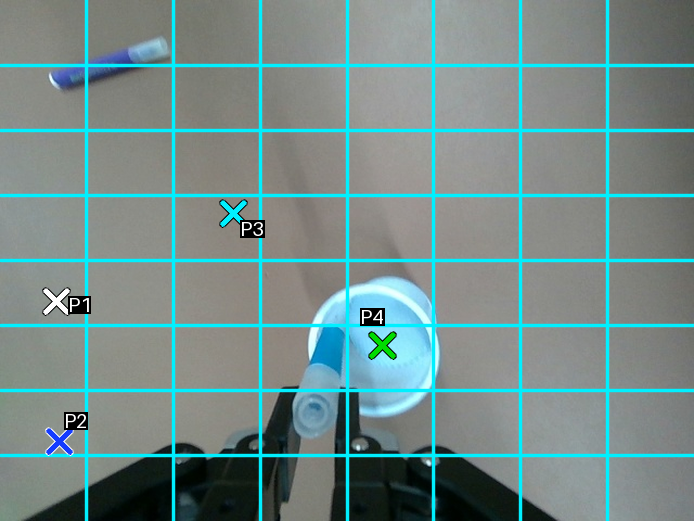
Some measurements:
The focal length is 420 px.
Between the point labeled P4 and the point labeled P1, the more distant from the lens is the point labeled P1.
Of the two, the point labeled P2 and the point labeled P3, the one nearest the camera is the point labeled P3.
